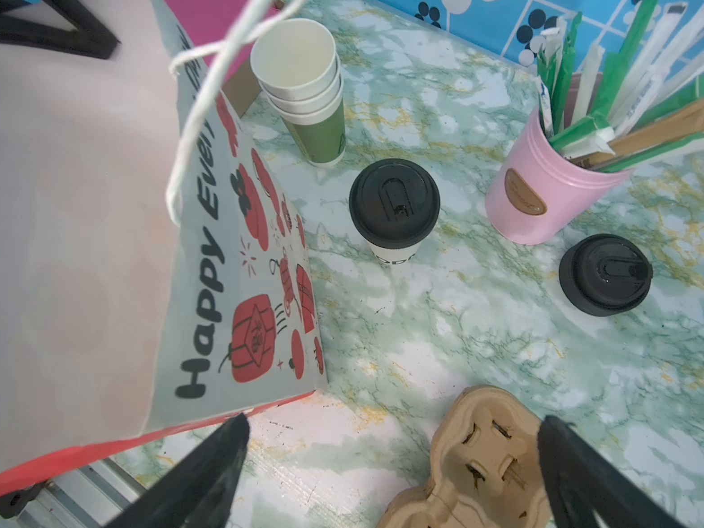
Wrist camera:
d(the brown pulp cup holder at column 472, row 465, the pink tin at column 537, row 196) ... 0.253 meters.
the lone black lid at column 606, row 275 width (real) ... 0.096 meters.
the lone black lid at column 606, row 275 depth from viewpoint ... 0.348 meters.
